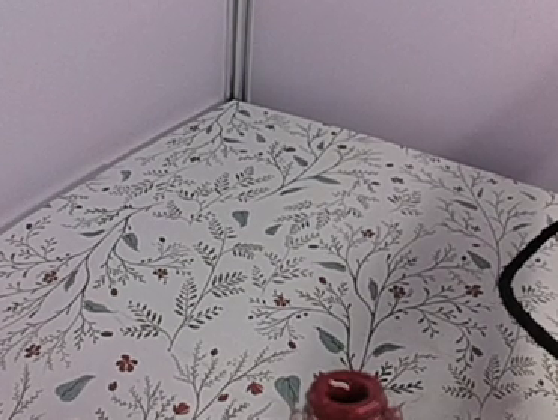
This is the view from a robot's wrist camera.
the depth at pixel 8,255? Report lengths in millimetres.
466
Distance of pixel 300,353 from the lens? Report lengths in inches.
15.3
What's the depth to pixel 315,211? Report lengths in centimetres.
55.7
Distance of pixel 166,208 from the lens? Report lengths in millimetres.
548
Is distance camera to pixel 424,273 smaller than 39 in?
Yes
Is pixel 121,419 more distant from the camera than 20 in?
No
